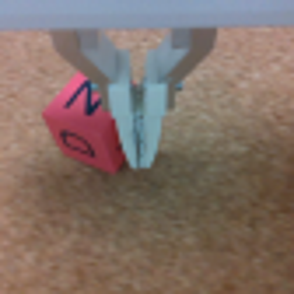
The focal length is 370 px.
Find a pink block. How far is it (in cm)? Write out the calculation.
Position in the image: (78, 124)
Endpoints: (61, 95), (113, 173)
Span in pixels = √((113 − 61)² + (173 − 95)²) = 94 px
True span ≈ 4.6 cm
Distance from the camera = focal length × true span ÷ span in pixels = 370 × 4.6 ÷ 94 = 18.1 cm
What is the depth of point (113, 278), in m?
0.164
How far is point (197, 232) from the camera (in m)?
0.173
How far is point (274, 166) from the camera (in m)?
0.190
